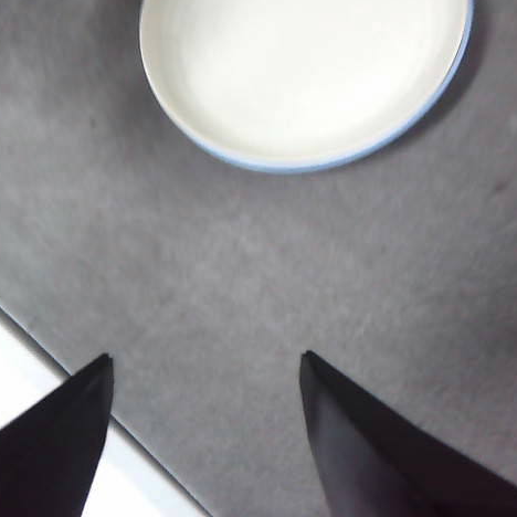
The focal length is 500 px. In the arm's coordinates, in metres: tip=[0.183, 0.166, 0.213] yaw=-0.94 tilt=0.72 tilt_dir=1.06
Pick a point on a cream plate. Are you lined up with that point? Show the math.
Cream plate: at (306, 64)
Spot straight below the gripper: (313, 383)
Gap right in the picture ≈ 0.008 m
Gap up in the picture ≈ 0.203 m
Picture right, in the arm's axes = (cos(yaw), sin(yaw)) = (cos(-0.94), sin(-0.94)) = (0.590, -0.808)
Picture up, in the arm's axes = (-sin(yaw), cos(yaw)) = (0.808, 0.590)
Move = gap right × picture right + gap up × picture up = 0.008 × (0.590, -0.808) + 0.203 × (0.808, 0.590) = (0.169, 0.113) m
New position = tip + move = (0.183, 0.166) + (0.169, 0.113) = (0.352, 0.279) m
Distance to move = √(0.169² + 0.113²) = 0.203 m
Lined up (within 0.02 m)? 0.203 ≥ 0.02, so no
